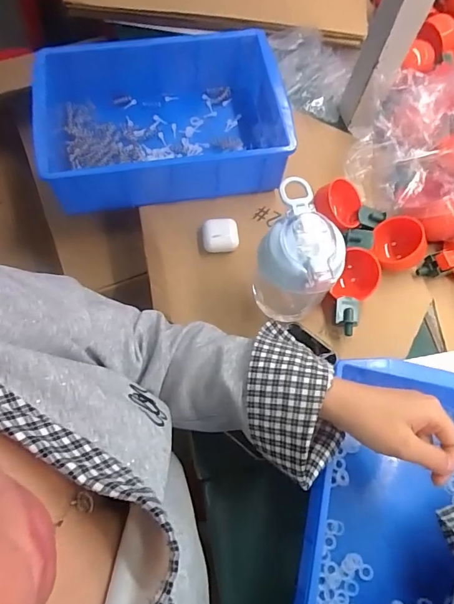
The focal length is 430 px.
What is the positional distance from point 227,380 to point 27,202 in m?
0.692

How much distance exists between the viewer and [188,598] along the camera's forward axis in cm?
28.8

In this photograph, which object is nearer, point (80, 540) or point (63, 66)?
point (80, 540)

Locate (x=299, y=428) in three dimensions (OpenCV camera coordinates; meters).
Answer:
(0.059, 0.104, 0.355)

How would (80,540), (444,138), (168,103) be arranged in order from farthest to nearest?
(168,103)
(444,138)
(80,540)

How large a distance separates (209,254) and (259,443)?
252 millimetres

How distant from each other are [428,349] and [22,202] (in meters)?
0.791

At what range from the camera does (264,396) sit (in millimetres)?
372

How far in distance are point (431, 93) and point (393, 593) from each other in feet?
1.839

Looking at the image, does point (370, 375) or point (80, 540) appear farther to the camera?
point (370, 375)

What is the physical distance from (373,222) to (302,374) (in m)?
0.263

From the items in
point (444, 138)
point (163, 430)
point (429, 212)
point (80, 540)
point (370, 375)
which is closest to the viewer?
point (80, 540)

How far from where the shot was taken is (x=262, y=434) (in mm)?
374

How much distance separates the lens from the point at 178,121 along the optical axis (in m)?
0.616

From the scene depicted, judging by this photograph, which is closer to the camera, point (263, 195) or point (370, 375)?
point (370, 375)

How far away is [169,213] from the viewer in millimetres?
564

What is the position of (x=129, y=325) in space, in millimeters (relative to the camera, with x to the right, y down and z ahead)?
(-92, 22, 409)

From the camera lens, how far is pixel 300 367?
37.6 cm

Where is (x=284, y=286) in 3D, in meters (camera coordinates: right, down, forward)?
(0.055, -0.015, 0.414)

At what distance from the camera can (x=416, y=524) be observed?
0.441 meters

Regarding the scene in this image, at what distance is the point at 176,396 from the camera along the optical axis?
41.5 cm

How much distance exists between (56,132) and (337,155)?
0.395 meters

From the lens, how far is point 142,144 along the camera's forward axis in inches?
23.16
